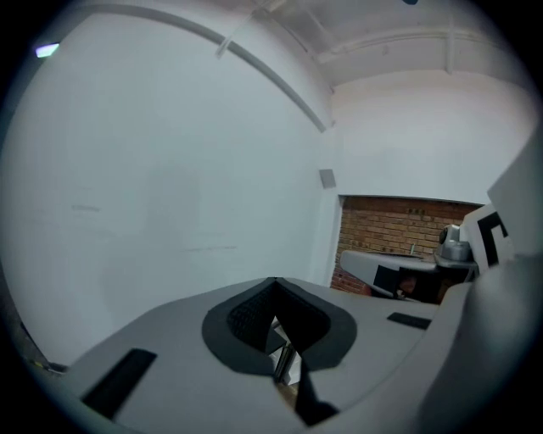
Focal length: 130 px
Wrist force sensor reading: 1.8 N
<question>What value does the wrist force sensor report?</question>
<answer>1.8 N</answer>
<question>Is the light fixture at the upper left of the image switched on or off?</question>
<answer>The light fixture appears to be switched on.</answer>
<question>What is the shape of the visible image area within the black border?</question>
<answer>Roughly circular, cropped at the edges</answer>
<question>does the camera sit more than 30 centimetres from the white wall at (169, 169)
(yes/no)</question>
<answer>Yes</answer>
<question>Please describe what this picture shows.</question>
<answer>A wide-angle view shows a room with tall white walls and a brick-backed recess on the right, with a pale device with dark parts in the foreground.</answer>
